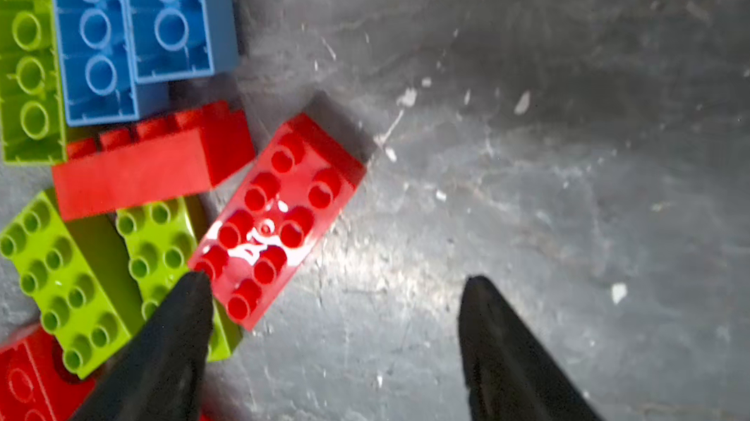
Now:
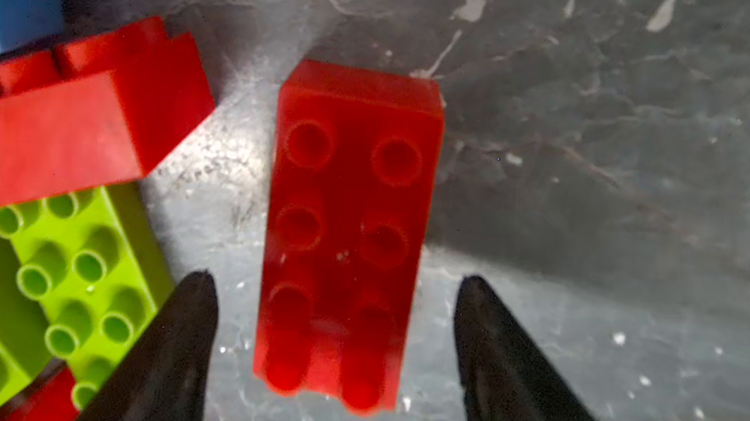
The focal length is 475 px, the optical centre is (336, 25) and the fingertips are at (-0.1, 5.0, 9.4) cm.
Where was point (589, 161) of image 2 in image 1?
[488, 198]
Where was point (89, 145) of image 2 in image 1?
[183, 170]
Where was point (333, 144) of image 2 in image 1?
[293, 165]
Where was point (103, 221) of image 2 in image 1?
[183, 230]
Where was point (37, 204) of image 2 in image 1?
[146, 213]
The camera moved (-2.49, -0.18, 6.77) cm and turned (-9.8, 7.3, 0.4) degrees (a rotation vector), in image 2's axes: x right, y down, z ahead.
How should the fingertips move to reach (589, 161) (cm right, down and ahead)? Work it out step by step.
In image 1: (488, 198)
Lens distortion: small
Corrected for the turn = (488, 198) rotated by (9.8, -7.3, -0.4) degrees = (419, 106)
Parallax in x = 419 - 589 = -170 px
Pixels from centre = 419 - 336 = 83 px
Depth = (focal length · move right - pixels from centre · move ahead) / parallax = (475 · (-2.49) - 83 · 6.77) / (-170) = (-1182.75 - 561.91) / (-170) = -1744.66 / (-170) = 10.3 cm
Right of the camera ≈ 5.6 cm
Down from the camera ≈ 2.7 cm
From the fingertips = (right, down, depth) - fingertips = (5.6, 2.7, 10.3) - (-0.1, 5.0, 9.4) = (5.7, -2.3, 0.9) cm
Would closing now pinch that exact spot? no
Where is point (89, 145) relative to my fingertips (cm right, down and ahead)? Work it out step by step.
In image 1: (183, 170)
Lens distortion: small, but non-square pixels can throw off triangulation
Depth ≈ 8.4 cm
Right of the camera = (x - centre x) · depth / focal length = (89 - 336) · 8.4 / 475 = -4.4 cm
Down from the camera = (y - centre y) · depth / focal length = (145 - 25) · 8.4 / 475 = 2.1 cm
From the fingertips = (right, down, depth) - fingertips = (-4.4, 2.1, 8.4) - (-0.1, 5.0, 9.4) = (-4.3, -2.9, -1.0) cm
Would closing now pinch that exact spot? no
